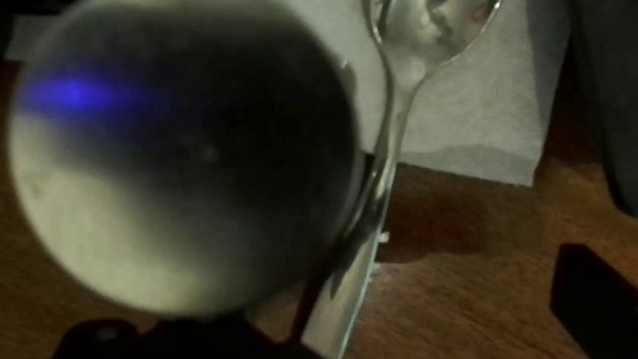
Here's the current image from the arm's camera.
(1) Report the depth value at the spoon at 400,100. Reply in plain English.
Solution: From the lens, the spoon at 400,100 is about 0.168 meters away.
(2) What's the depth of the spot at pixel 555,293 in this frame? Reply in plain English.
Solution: Judging by eye, the spot at pixel 555,293 is 0.162 meters from the camera.
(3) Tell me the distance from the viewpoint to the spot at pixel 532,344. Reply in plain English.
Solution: Judging by eye, the spot at pixel 532,344 is 0.196 meters from the camera.
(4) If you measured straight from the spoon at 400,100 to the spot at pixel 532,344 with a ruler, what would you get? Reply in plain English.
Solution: Measured point to point, the spoon at 400,100 and the spot at pixel 532,344 are 0.102 meters apart.
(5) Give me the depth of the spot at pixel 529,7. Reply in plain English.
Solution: The depth of the spot at pixel 529,7 is 0.173 meters.
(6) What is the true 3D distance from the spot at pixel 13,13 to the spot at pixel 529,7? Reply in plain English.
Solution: The vector from the spot at pixel 13,13 to the spot at pixel 529,7 has a length of 0.151 meters.
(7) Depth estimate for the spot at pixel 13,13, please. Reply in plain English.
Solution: The scene depth at the spot at pixel 13,13 is 0.152 meters.
